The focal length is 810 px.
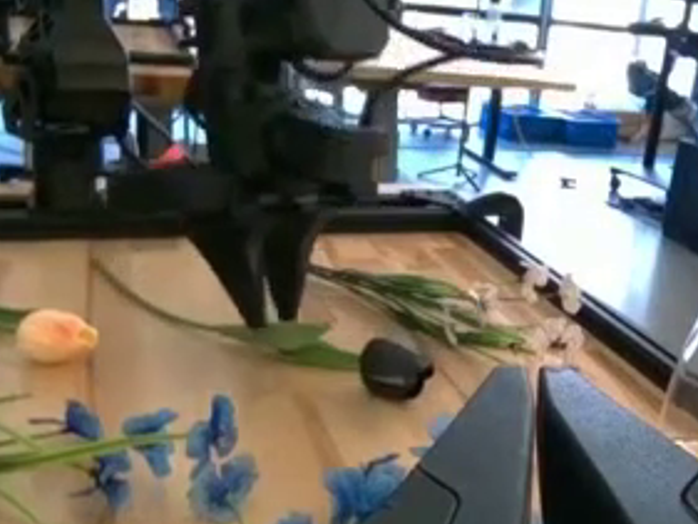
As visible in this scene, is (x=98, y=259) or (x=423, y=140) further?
(x=423, y=140)

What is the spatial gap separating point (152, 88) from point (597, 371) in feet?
3.605

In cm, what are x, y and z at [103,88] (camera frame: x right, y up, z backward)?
(-19.2, 13.9, -68.2)

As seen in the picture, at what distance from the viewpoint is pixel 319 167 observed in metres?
0.484

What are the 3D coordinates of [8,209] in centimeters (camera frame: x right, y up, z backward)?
(-27.9, 4.3, -72.3)

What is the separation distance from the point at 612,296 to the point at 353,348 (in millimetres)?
2559

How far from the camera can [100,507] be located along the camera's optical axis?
0.384 m

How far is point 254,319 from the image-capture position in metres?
0.515

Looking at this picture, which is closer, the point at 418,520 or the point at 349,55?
the point at 418,520

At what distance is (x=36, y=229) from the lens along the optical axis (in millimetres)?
714

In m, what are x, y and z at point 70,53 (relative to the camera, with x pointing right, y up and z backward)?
(-0.212, 0.162, -0.666)

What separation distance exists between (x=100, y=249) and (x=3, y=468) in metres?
0.337

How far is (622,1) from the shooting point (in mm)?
4840

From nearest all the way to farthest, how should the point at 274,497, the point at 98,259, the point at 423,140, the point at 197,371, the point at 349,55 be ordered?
the point at 274,497 → the point at 349,55 → the point at 197,371 → the point at 98,259 → the point at 423,140

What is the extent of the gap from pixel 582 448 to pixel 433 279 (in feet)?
1.917

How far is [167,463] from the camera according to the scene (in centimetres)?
38.1

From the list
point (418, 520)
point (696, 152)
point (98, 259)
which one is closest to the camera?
point (418, 520)

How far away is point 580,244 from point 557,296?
2951 millimetres

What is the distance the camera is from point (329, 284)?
662 millimetres

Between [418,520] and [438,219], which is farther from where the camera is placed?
[438,219]

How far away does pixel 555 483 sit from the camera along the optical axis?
0.289ft

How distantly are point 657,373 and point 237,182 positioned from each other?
0.981ft

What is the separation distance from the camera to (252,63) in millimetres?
490
